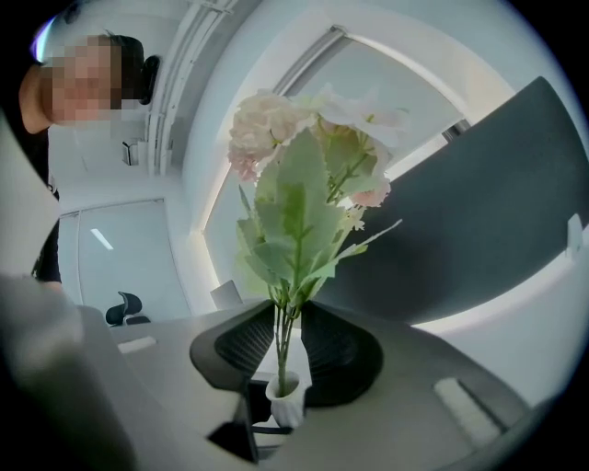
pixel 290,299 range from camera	94 millimetres
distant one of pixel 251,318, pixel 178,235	pixel 178,235
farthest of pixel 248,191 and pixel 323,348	pixel 248,191
